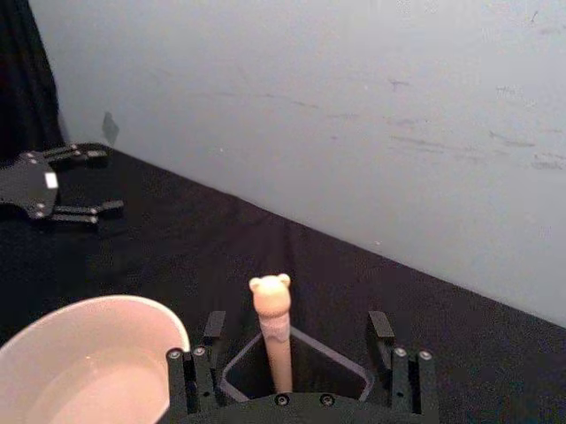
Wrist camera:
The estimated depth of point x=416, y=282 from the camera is 42.2 centimetres.
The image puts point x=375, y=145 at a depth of 42.4 centimetres.
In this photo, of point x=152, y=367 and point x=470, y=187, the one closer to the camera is point x=152, y=367.
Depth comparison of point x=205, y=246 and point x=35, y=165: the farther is point x=205, y=246.
